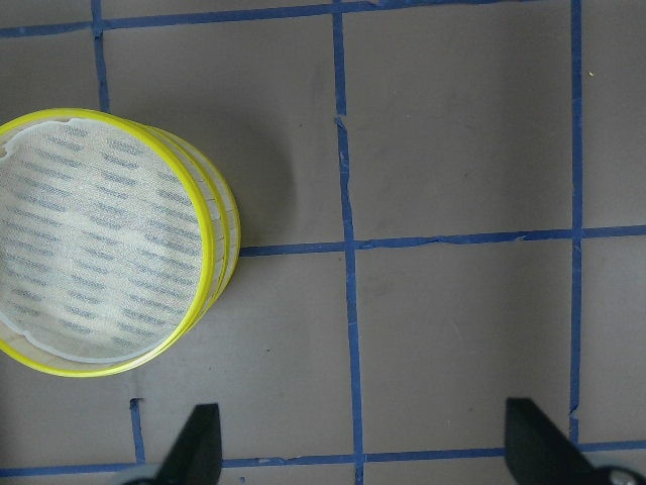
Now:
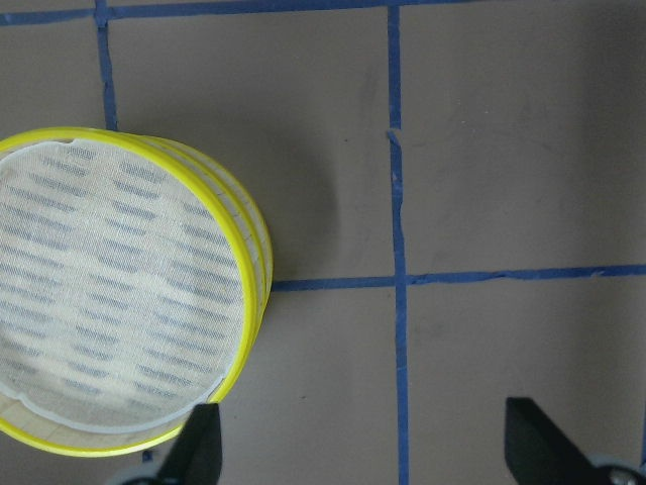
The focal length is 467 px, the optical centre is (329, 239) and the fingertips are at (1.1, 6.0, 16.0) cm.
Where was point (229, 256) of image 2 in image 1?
[194, 214]
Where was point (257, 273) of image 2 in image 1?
[217, 228]
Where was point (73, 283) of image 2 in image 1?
[69, 239]
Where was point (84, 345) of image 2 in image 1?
[78, 291]
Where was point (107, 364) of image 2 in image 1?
[96, 307]
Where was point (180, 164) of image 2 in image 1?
[155, 138]
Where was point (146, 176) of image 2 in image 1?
[128, 149]
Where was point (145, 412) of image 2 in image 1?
[127, 347]
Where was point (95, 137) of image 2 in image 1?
[87, 116]
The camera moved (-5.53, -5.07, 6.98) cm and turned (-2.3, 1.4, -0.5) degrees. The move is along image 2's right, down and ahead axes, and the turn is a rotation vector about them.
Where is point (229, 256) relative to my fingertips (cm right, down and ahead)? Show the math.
Same point in image 1: (194, 214)
Lens distortion: small
With the camera's turn undone = (194, 214) rotated by (2.3, -1.4, 0.5) degrees = (181, 194)
Parallax in y = 194 - 256 = -62 px
Pixels from centre = 194 - 239 = -45 px
Depth = (focal length * move down - pixels from centre * move ahead) / parallax = (467 * (-5.07) - (-45) * 6.98) / (-62) = (-2367.69 - (-314.1)) / (-62) = -2053.59 / (-62) = 33.1 cm
Right of the camera = (x - centre x) * depth / focal length = (229 - 329) * 33.1 / 467 = -7.1 cm
Down from the camera = (y - centre y) * depth / focal length = (256 - 239) * 33.1 / 467 = 1.2 cm
From the fingertips = (right, down, depth) - fingertips = (-7.1, 1.2, 33.1) - (1.1, 6.0, 16.0) = (-8.2, -4.8, 17.1) cm
Between the fingers? no
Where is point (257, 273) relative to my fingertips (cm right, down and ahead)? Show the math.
Same point in image 1: (217, 228)
Lens distortion: small
With the camera's turn undone = (217, 228) rotated by (2.3, -1.4, 0.5) degrees = (205, 208)
Parallax in y = 208 - 273 = -65 px
Pixels from centre = 208 - 239 = -31 px
Depth = (focal length * move down - pixels from centre * move ahead) / parallax = (467 * (-5.07) - (-31) * 6.98) / (-65) = (-2367.69 - (-216.38)) / (-65) = -2151.31 / (-65) = 33.1 cm
Right of the camera = (x - centre x) * depth / focal length = (257 - 329) * 33.1 / 467 = -5.1 cm
Down from the camera = (y - centre y) * depth / focal length = (273 - 239) * 33.1 / 467 = 2.4 cm
From the fingertips = (right, down, depth) - fingertips = (-5.1, 2.4, 33.1) - (1.1, 6.0, 16.0) = (-6.2, -3.6, 17.1) cm
Between the fingers? no
